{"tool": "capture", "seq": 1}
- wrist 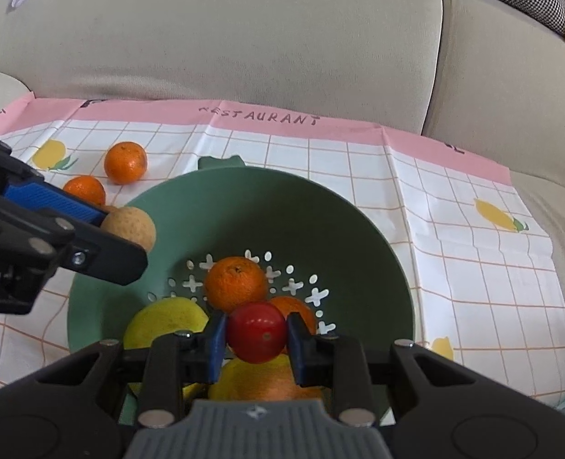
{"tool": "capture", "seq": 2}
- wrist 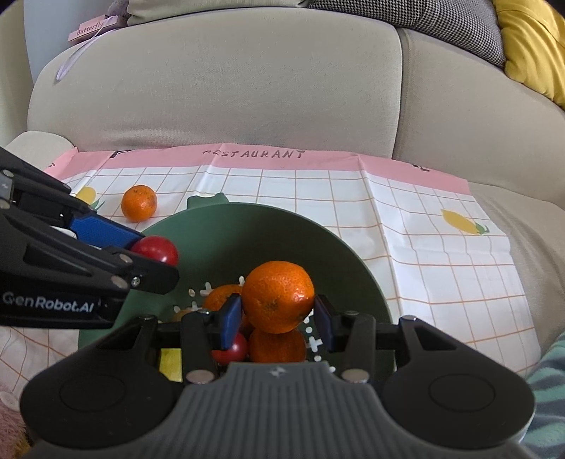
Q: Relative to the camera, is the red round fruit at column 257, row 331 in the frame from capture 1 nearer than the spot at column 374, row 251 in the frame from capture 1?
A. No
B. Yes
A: B.
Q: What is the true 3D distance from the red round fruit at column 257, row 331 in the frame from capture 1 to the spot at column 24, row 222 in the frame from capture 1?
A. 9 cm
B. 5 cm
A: A.
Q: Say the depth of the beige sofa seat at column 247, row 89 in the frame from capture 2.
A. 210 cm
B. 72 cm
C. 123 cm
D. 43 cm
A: D.
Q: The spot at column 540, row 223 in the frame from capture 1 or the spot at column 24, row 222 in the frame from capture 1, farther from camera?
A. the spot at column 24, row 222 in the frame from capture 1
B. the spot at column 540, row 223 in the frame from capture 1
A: B.
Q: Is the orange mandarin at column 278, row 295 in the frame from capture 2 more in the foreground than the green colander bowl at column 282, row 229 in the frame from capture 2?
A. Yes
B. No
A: A.
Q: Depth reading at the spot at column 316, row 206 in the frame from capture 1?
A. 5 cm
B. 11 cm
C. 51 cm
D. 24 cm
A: D.
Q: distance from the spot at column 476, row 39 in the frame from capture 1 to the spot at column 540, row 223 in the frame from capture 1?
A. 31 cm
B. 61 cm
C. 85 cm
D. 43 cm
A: A.
